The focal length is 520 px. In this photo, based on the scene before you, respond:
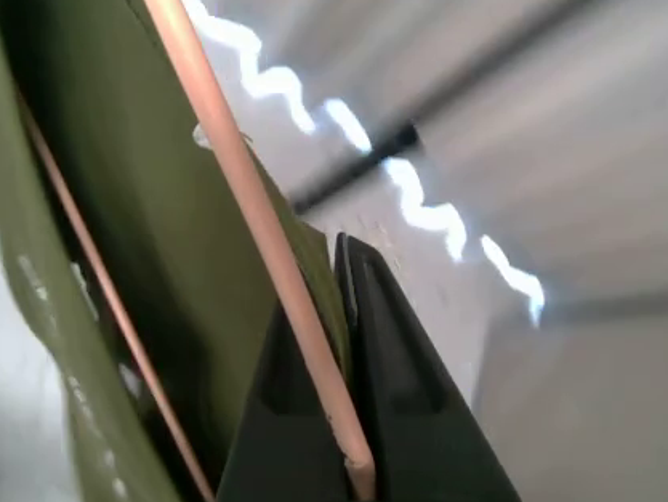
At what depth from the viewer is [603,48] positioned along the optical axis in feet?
3.277

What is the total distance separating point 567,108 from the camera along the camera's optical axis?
1.143 metres

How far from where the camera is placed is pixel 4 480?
85.7 cm

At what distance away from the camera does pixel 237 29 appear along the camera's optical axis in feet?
4.324

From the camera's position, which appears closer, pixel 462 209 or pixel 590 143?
pixel 590 143

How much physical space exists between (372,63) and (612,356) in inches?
37.54

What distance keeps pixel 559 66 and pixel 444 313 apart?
78.5 centimetres

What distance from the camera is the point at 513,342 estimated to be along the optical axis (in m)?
1.625

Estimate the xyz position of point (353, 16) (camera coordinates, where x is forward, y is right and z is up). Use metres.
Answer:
(1.156, 0.040, 0.516)

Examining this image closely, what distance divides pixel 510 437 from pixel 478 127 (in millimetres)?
824

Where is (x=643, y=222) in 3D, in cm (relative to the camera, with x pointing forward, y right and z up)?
(132.5, 75.5, 7.0)

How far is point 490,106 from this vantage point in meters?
1.212

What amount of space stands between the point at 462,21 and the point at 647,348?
2.951 ft

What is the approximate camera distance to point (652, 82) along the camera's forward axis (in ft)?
3.384

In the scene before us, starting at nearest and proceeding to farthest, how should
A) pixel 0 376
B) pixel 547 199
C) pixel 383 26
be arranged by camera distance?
1. pixel 0 376
2. pixel 383 26
3. pixel 547 199

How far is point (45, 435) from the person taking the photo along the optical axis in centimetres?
91.5

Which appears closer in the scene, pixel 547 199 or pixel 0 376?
pixel 0 376

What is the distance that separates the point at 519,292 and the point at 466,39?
3.095 feet

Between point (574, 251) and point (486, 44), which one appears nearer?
point (486, 44)

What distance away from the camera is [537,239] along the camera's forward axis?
60.36 inches

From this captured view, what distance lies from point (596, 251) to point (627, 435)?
1.632 feet

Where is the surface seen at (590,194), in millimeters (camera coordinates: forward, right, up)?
(1318, 625, 137)

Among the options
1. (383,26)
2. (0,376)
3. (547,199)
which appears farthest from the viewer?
(547,199)
